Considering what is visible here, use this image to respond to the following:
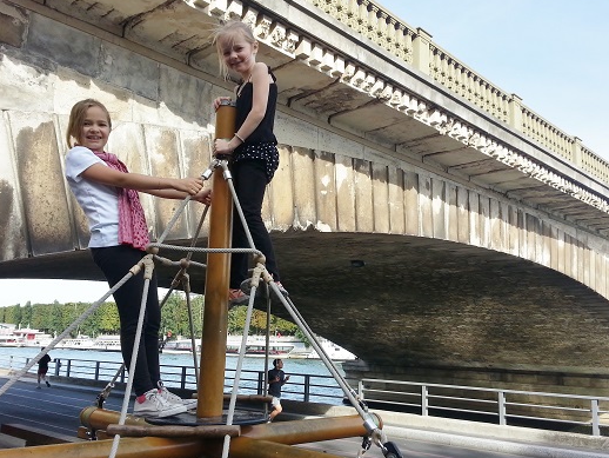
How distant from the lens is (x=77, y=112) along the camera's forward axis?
2986 millimetres

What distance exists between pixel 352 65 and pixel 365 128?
1786mm

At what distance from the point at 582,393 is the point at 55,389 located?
21115 mm

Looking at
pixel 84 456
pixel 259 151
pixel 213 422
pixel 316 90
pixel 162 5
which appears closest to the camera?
pixel 84 456

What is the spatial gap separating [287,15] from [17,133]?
10.5ft

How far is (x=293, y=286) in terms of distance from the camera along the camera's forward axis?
66.3 feet

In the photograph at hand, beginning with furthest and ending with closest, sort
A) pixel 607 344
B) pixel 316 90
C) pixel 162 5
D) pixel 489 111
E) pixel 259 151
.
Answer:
pixel 607 344 > pixel 489 111 > pixel 316 90 > pixel 162 5 > pixel 259 151

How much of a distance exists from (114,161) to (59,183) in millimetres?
2575

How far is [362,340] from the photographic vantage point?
27275 millimetres

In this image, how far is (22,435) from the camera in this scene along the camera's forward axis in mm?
6557

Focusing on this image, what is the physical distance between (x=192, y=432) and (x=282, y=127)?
21.8 ft

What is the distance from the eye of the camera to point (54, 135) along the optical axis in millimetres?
5461

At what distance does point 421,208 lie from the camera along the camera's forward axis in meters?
10.8

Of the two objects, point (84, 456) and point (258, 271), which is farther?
point (258, 271)

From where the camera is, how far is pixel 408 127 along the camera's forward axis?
9.75 meters

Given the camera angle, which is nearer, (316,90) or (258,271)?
(258,271)

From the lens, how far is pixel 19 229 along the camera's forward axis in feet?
16.7

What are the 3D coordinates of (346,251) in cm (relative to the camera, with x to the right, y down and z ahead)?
(102, 54, 1431)

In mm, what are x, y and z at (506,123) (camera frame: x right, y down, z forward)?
(4202, -2203, 12286)

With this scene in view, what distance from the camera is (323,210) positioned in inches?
334

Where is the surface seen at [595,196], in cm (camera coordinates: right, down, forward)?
(781, -88, 1571)

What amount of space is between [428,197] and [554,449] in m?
5.45

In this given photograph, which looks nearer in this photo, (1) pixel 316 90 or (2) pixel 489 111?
(1) pixel 316 90
